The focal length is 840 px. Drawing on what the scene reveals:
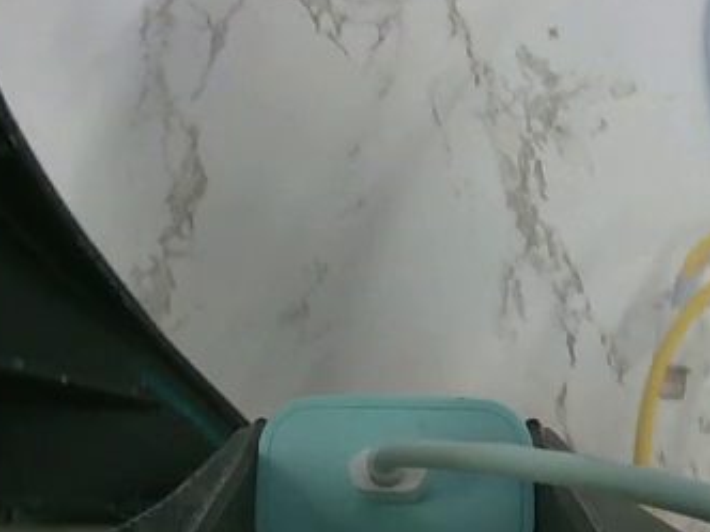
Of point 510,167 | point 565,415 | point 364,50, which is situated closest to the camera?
point 565,415

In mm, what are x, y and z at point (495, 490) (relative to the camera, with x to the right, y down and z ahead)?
(21, 34, 123)

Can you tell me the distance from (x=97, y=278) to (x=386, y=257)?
0.087 metres

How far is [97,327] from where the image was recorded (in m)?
0.149

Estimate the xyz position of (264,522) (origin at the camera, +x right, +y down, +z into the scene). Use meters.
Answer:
(-0.014, 0.039, 0.125)

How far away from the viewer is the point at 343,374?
0.690 ft

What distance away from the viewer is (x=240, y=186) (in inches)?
9.30

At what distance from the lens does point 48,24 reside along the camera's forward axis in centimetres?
27.4

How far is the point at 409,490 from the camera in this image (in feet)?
0.403

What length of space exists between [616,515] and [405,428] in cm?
3.9

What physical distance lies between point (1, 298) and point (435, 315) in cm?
10.5

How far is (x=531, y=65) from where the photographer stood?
0.743ft

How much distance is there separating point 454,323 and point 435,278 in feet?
0.043

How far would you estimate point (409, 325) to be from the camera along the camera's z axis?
21.0cm

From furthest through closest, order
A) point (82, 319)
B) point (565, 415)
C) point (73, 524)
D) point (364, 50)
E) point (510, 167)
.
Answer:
point (364, 50) > point (510, 167) > point (565, 415) > point (82, 319) > point (73, 524)

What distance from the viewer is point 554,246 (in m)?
0.208

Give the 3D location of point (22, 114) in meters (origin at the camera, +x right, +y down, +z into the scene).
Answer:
(-0.100, -0.046, 0.264)

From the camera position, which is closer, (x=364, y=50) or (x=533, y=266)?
(x=533, y=266)

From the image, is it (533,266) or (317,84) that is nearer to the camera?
(533,266)

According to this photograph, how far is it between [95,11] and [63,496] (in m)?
0.190

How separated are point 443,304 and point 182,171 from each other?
86 mm

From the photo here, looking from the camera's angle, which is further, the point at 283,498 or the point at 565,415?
the point at 565,415

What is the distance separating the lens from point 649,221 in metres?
0.204
